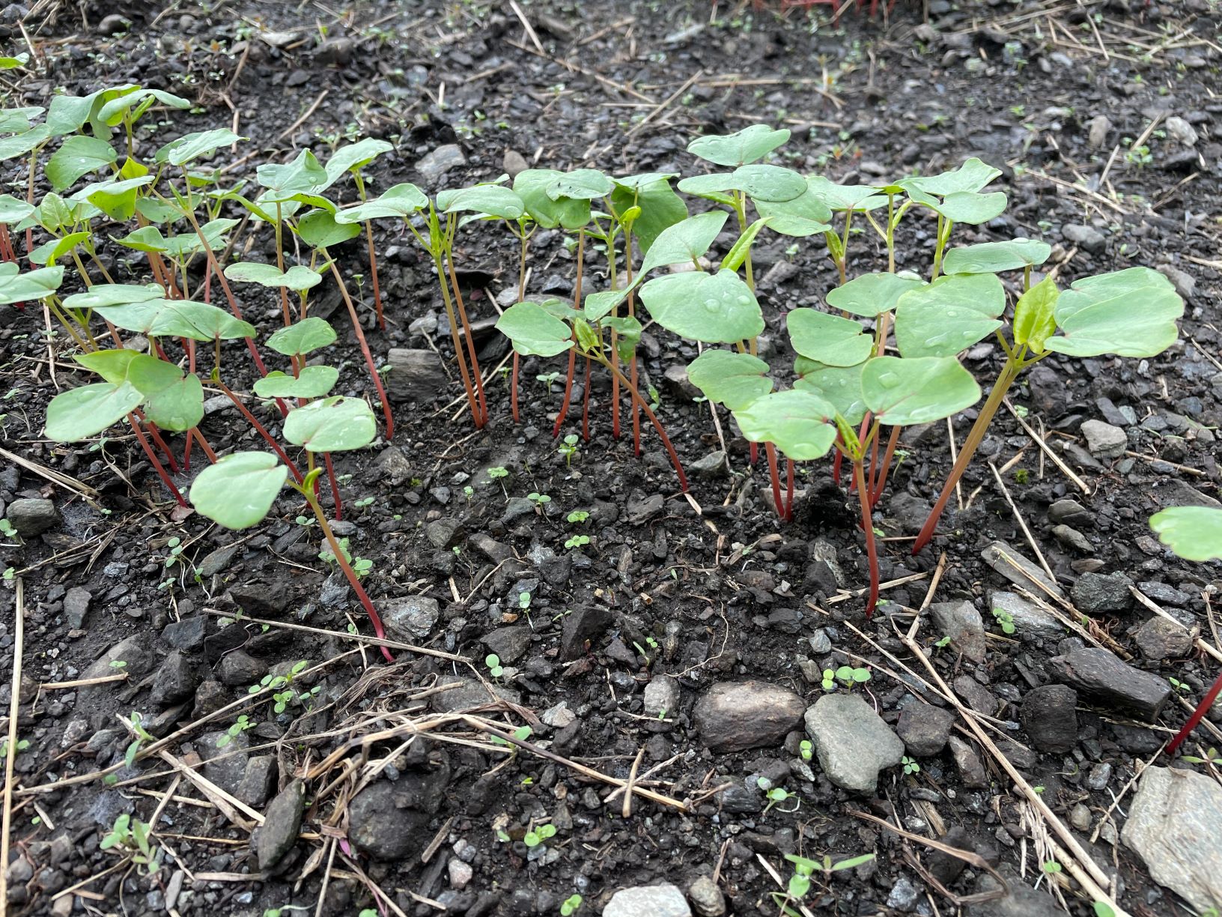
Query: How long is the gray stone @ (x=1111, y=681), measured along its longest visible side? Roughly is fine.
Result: 0.03 meters
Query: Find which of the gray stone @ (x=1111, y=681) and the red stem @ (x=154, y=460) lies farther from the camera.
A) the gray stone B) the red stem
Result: B
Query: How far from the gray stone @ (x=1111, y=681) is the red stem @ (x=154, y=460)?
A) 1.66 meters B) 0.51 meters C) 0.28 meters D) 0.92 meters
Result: C
